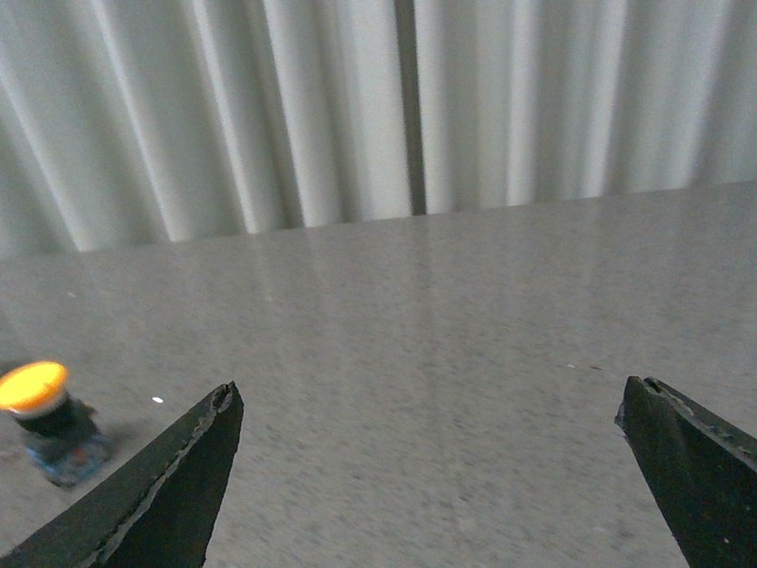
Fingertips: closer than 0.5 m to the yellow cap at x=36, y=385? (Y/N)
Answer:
Y
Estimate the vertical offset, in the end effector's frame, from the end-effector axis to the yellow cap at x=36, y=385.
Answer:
down by 0.118 m
